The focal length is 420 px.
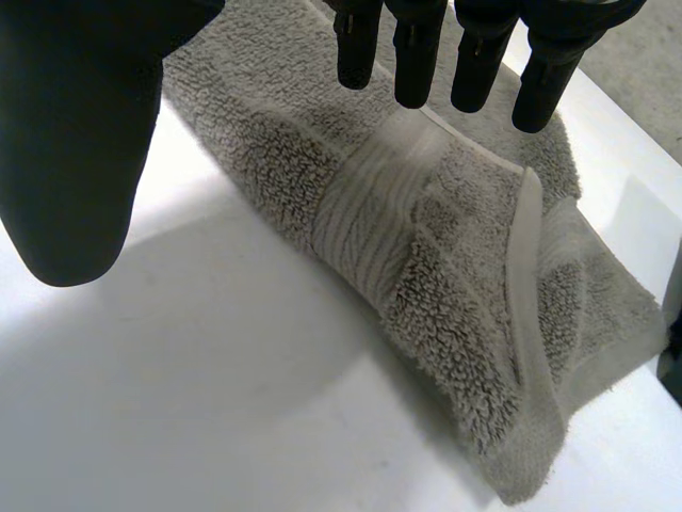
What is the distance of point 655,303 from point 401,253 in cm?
20.8

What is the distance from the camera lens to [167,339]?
12.4 centimetres

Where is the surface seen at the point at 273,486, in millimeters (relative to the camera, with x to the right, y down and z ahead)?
(-18, 67, 119)

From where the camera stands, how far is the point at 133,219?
136 millimetres

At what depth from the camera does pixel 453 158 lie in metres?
0.227

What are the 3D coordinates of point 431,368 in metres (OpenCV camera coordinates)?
(0.028, 0.035, 0.127)

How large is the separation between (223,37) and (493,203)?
6.09 inches

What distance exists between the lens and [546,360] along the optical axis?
0.151 meters

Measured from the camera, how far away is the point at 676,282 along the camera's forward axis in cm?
30.3

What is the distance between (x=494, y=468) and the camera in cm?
12.2

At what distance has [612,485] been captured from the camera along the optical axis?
0.174 meters

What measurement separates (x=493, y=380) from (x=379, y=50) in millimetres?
222

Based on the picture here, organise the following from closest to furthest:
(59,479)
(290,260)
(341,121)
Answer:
1. (59,479)
2. (290,260)
3. (341,121)

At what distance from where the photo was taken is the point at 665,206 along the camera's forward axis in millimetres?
387

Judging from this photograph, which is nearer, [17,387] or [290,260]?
[17,387]

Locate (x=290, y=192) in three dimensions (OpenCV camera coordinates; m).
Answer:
(-0.017, -0.021, 0.148)

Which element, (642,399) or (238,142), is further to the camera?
(642,399)

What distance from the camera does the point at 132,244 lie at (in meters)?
0.132

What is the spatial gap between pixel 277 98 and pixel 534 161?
0.171 meters

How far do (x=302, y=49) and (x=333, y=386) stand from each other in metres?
0.163

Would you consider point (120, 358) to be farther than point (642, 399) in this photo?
No

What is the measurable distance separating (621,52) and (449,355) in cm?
56.0

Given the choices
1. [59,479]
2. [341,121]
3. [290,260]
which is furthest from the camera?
[341,121]
